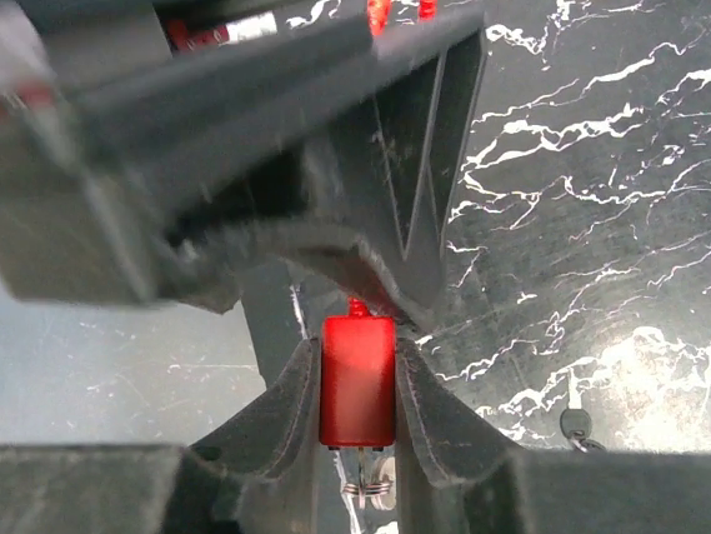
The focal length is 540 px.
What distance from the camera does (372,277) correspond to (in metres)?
0.11

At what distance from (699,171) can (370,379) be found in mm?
427

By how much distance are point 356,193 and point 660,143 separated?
0.44m

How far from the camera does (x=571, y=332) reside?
0.43m

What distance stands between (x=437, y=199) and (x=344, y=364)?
0.05m

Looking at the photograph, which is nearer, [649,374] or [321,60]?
[321,60]

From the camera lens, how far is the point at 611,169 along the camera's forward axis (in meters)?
0.46

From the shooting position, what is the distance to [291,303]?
0.53 metres

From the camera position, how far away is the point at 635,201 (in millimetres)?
444

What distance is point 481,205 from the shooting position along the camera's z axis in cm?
48.8

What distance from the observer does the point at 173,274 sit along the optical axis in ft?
0.20

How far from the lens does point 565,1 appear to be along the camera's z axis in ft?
1.69

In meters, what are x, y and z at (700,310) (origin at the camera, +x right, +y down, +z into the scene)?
(0.266, 0.034, 0.407)

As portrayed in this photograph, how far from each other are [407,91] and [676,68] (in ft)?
1.51

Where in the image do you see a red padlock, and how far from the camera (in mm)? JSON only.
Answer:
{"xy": [357, 382], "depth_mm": 126}

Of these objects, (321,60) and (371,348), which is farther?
(371,348)

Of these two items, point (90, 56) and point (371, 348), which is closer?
point (90, 56)

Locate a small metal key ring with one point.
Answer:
(371, 484)

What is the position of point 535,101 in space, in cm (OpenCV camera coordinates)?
(16.6, -15.2, 49.7)
